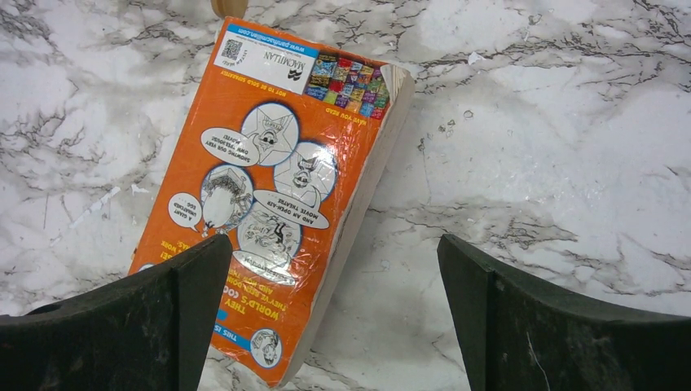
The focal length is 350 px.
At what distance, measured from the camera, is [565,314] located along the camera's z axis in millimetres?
64

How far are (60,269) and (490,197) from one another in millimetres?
356

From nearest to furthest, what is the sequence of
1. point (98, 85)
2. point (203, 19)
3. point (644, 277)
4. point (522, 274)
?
point (522, 274) → point (644, 277) → point (203, 19) → point (98, 85)

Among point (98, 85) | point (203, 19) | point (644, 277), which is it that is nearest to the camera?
point (644, 277)

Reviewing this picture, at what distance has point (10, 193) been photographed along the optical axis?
0.321 m

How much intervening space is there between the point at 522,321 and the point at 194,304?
9.5cm

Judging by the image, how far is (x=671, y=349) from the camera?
47 mm

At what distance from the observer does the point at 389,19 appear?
0.245 m

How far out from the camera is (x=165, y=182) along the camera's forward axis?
232mm

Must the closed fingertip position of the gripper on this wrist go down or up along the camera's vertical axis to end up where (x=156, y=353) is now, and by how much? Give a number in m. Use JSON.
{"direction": "down", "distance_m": 0.022}

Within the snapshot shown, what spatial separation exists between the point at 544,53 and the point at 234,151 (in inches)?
8.05

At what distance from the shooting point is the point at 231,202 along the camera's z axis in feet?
0.712

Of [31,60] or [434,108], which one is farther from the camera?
[31,60]

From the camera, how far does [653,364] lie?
0.050 m

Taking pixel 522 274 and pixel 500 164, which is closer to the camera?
pixel 522 274

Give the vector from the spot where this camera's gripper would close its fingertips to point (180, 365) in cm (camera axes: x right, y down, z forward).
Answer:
(-4.3, 3.1, -4.6)

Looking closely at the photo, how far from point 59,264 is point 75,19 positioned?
217 millimetres

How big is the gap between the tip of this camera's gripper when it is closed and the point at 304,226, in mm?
59

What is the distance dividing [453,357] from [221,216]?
0.569 ft

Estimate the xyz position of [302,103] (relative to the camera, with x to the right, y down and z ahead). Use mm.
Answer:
(-27, -56, 208)

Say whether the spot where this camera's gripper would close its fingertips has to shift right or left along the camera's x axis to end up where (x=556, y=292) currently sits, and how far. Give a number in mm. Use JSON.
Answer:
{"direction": "right", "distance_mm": 57}

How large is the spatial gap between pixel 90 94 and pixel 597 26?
388mm

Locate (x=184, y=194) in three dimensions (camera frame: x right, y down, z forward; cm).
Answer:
(-10.5, -0.2, 22.6)

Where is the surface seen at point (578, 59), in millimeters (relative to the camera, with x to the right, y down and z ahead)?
(143, -86, 216)

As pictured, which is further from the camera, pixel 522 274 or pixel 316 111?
pixel 316 111

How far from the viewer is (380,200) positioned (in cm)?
24.2

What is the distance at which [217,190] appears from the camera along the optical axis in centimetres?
22.0
